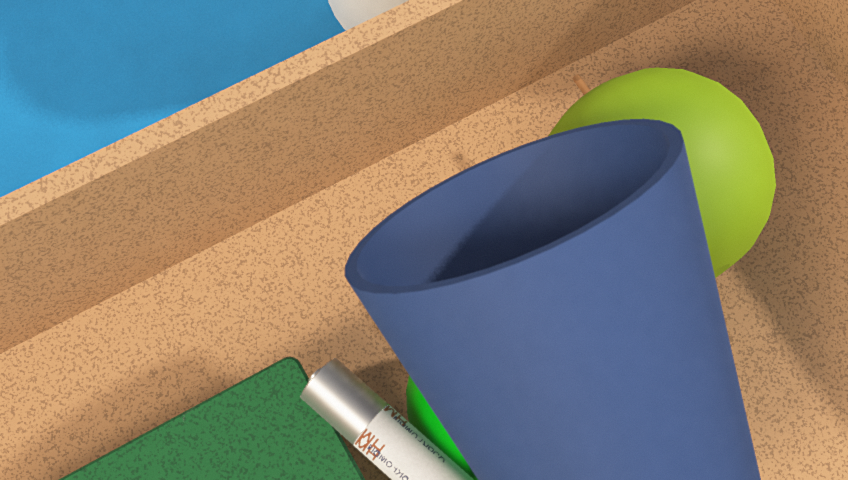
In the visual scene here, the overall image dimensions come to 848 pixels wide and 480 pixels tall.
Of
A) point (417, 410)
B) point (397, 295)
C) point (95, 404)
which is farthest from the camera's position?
point (95, 404)

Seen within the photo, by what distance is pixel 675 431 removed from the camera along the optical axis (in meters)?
0.252

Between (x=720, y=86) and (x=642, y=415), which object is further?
(x=720, y=86)

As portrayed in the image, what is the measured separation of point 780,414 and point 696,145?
9.6 centimetres

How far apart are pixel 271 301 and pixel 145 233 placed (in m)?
0.047

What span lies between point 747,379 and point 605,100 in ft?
0.331

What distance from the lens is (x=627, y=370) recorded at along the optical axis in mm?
243

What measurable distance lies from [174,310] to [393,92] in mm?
98

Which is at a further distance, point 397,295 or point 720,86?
point 720,86

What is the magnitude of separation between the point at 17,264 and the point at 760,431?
0.729ft

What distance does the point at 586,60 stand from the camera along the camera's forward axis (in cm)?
41.6

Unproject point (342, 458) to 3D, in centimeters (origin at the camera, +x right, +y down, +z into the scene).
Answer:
(-2.2, 5.9, 32.6)

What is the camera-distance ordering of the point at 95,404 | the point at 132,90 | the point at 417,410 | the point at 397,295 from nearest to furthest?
the point at 397,295, the point at 417,410, the point at 95,404, the point at 132,90

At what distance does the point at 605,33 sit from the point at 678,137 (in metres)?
0.159

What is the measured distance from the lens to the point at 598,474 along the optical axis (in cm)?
25.2

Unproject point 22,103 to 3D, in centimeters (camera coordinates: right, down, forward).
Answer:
(-13.7, -4.7, 41.5)

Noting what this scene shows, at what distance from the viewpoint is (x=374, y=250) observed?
0.284 meters

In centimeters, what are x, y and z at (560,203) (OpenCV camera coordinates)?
(3.4, -0.9, 30.2)

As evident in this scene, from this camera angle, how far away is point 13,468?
36.4cm

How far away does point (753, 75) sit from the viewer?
41.4cm

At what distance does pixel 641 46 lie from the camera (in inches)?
16.47

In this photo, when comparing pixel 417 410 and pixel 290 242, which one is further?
pixel 290 242

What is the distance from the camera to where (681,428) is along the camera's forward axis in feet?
0.828
